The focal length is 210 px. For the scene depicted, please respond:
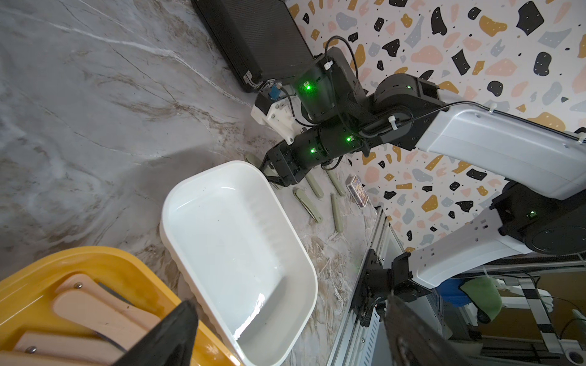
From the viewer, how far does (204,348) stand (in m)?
0.220

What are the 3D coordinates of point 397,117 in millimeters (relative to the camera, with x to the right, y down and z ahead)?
(118, -69, 239)

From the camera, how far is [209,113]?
14.96 inches

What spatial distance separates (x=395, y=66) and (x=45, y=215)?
0.745 meters

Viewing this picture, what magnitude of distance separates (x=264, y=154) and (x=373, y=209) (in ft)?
1.531

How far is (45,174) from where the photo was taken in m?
0.210

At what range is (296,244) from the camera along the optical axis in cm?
34.2

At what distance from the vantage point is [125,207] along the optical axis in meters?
0.246

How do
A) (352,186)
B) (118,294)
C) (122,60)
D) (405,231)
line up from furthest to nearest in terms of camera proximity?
(405,231) > (352,186) > (122,60) > (118,294)

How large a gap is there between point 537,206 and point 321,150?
0.297 metres

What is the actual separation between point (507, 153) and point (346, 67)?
210 millimetres

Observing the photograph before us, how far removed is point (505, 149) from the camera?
0.806ft

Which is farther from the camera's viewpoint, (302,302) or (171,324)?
(302,302)

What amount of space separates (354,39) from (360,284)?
0.639 meters

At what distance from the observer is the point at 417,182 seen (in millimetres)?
683

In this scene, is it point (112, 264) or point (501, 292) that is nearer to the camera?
point (112, 264)

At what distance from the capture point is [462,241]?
1.233 feet

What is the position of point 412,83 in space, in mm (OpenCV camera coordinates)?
(145, -112, 258)

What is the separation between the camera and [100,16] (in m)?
0.302

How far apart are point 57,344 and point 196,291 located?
0.114 metres

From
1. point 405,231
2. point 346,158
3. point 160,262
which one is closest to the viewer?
point 160,262

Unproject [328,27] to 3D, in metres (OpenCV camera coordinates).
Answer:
(0.105, -0.436, 0.642)
